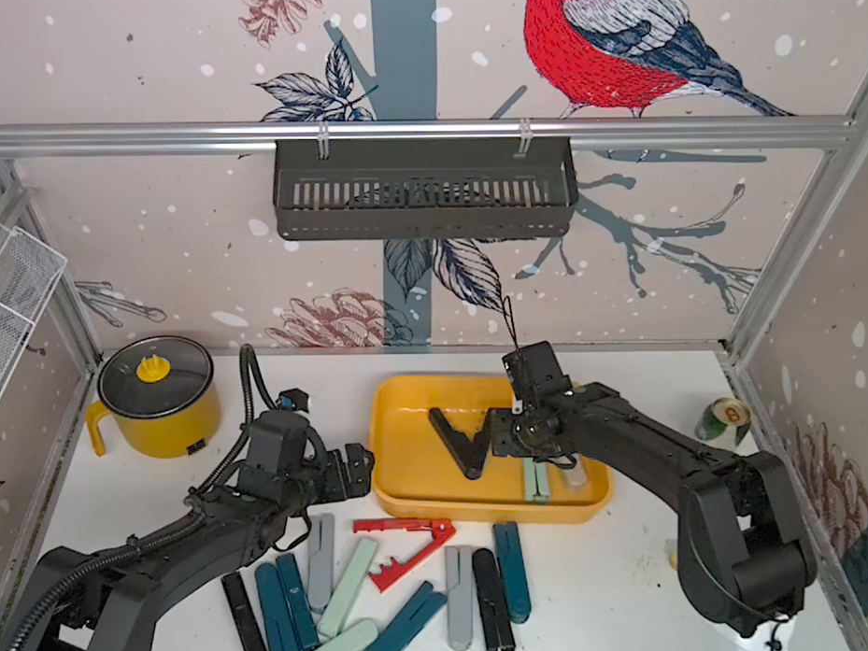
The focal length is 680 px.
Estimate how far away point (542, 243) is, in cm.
112.4
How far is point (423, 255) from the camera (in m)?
1.141
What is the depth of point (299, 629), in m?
0.877
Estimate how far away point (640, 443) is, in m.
0.650
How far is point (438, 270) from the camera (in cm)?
116.4
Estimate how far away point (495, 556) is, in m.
0.952
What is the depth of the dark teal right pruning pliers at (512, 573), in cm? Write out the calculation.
Edge pixels: (503, 523), (522, 623)
True size ≈ 14.1 cm
Size in pixels = √((522 - 503)² + (623 - 523)²) = 102 px
Depth = focal length × true size / size in pixels = 680 × 14.1 / 102 = 94.0 cm
